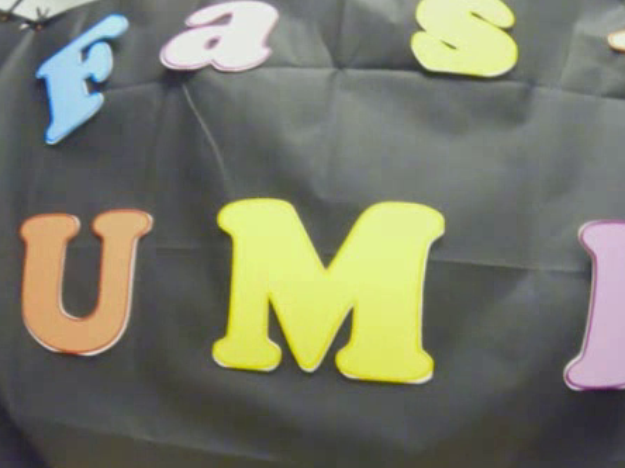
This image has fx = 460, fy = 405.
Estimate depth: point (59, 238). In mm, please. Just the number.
766
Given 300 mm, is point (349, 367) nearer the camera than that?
no
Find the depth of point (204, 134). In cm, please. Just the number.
78.3
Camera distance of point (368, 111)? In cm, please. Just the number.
75.5
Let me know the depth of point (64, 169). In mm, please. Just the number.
794
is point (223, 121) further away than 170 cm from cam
no
